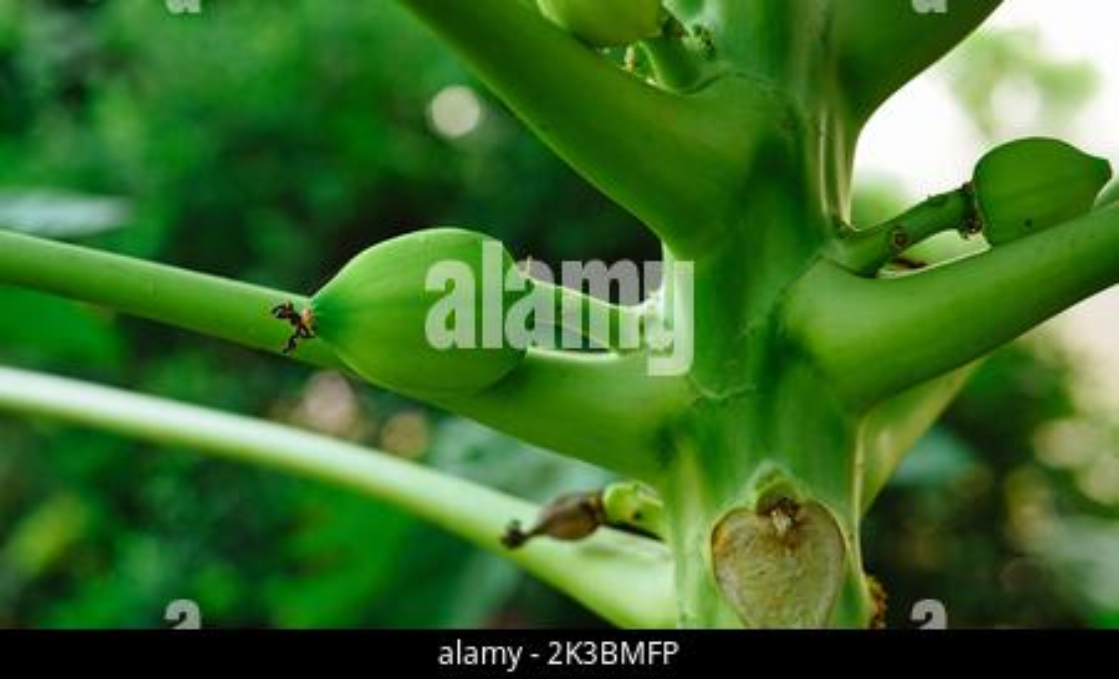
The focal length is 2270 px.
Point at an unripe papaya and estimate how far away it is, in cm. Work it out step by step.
Pixel: (423, 312)
Endpoints: (314, 319), (528, 292)
Apparent span = √((528 − 314)² + (319 − 292)²) = 216 px
True span ≈ 5.3 cm
Distance = focal length × true span ÷ apparent span = 2270 × 5.3 ÷ 216 = 55.7 cm
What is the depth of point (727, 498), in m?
0.562
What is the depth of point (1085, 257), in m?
0.533
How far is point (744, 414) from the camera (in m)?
0.565
